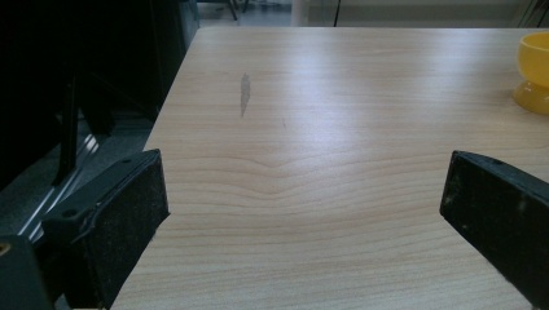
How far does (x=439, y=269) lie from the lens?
0.515 ft

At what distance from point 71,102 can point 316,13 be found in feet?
2.91

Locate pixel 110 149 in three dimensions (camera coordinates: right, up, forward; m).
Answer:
(-0.681, 0.025, 1.162)

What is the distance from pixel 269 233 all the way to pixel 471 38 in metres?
0.54

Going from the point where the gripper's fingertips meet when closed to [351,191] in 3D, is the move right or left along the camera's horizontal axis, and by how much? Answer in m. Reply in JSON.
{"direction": "right", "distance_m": 0.046}

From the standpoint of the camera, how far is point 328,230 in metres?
0.18

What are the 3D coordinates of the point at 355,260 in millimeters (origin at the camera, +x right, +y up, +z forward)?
(47, -61, 161)

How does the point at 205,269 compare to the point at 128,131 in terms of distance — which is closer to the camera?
the point at 205,269

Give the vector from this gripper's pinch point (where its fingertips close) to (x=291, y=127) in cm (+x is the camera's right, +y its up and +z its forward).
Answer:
(0.7, 2.9, 15.8)

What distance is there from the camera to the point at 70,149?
1.01 m

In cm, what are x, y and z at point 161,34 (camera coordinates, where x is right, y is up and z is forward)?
(-42.8, 45.8, 105.4)

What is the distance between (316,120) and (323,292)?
0.559ft

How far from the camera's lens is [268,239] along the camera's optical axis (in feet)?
0.57

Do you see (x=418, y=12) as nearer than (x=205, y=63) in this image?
No

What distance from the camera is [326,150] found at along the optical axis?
0.790ft

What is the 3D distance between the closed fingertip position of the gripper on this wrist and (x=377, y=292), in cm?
9.1

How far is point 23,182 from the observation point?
101.9cm

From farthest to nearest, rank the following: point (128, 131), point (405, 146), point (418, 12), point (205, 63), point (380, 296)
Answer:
point (128, 131), point (418, 12), point (205, 63), point (405, 146), point (380, 296)

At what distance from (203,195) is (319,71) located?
0.818 ft

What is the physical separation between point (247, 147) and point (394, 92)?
7.70 inches

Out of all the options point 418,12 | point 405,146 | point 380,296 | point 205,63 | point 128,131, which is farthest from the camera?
point 128,131

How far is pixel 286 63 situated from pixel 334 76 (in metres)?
0.07

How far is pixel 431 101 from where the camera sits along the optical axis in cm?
31.1

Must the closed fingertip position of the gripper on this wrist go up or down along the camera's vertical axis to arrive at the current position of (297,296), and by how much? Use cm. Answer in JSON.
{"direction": "down", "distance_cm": 7.2}

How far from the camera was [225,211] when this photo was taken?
19.0cm

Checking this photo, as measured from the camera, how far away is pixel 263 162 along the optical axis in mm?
230

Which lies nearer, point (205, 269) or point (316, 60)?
point (205, 269)
